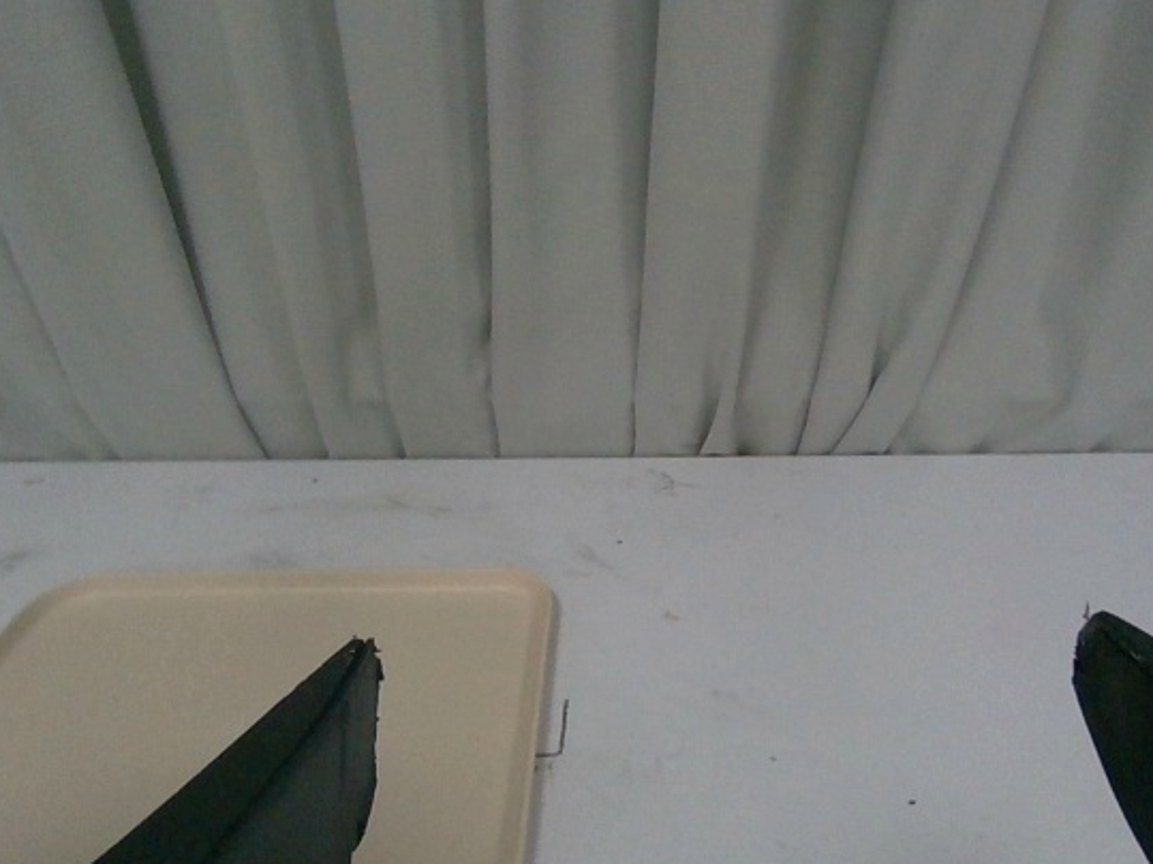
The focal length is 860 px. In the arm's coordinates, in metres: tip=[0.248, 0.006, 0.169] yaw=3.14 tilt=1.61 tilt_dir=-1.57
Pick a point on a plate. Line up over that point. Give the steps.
Plate: at (174, 711)
Going straight down, the gripper lands: below the image
Error right in the image ≈ -0.242 m
Error up in the image ≈ 0.241 m
Image right, in the arm's axes = (cos(yaw), sin(yaw)) = (cos(3.14), sin(3.14)) = (-1.000, 0.002)
Image up, in the arm's axes = (-sin(yaw), cos(yaw)) = (-0.002, -1.000)
Move = error right × image right + error up × image up = -0.242 × (-1.000, 0.002) + 0.241 × (-0.002, -1.000) = (0.242, -0.241) m
Target = tip + move = (0.248, 0.006) + (0.242, -0.241) = (0.490, -0.235) m
Distance to move = √(0.242² + (-0.241)²) = 0.342 m
Lined up to begin with (within 0.02 m)? 0.342 ≥ 0.02, so no
